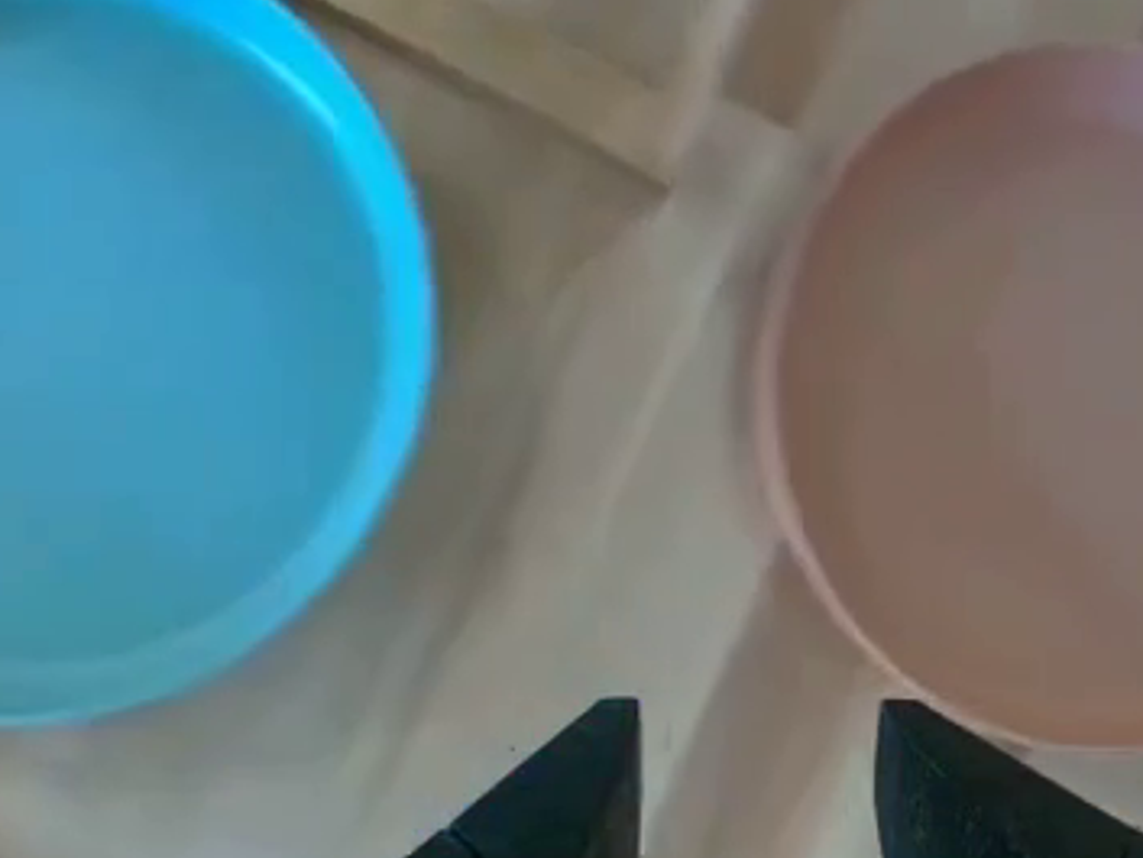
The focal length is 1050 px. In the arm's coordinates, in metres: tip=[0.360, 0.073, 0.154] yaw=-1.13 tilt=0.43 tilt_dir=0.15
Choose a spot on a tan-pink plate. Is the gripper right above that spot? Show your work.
Tan-pink plate: at (1092, 348)
Going straight down, the gripper lands at: (637, 680)
Error right in the picture ≈ 0.127 m
Error up in the picture ≈ 0.091 m
Picture right, in the arm's axes = (cos(yaw), sin(yaw)) = (cos(-1.13), sin(-1.13)) = (0.427, -0.904)
Picture up, in the arm's axes = (-sin(yaw), cos(yaw)) = (0.904, 0.427)
Move = error right × picture right + error up × picture up = 0.127 × (0.427, -0.904) + 0.091 × (0.904, 0.427) = (0.136, -0.076) m
Goal = tip + move = (0.360, 0.073) + (0.136, -0.076) = (0.496, -0.003) m
Length of the move = √(0.136² + (-0.076)²) = 0.156 m
Lined up (within 0.02 m)? 0.156 ≥ 0.02, so no
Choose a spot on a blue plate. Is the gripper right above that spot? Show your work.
Blue plate: at (33, 276)
Going straight down, the gripper lands at: (637, 680)
Error right in the picture ≈ -0.147 m
Error up in the picture ≈ 0.099 m
Picture right, in the arm's axes = (cos(yaw), sin(yaw)) = (cos(-1.13), sin(-1.13)) = (0.427, -0.904)
Picture up, in the arm's axes = (-sin(yaw), cos(yaw)) = (0.904, 0.427)
Move = error right × picture right + error up × picture up = -0.147 × (0.427, -0.904) + 0.099 × (0.904, 0.427) = (0.027, 0.175) m
Goal = tip + move = (0.360, 0.073) + (0.027, 0.175) = (0.387, 0.248) m
Length of the move = √(0.027² + 0.175²) = 0.177 m
Lined up (within 0.02 m)? 0.177 ≥ 0.02, so no
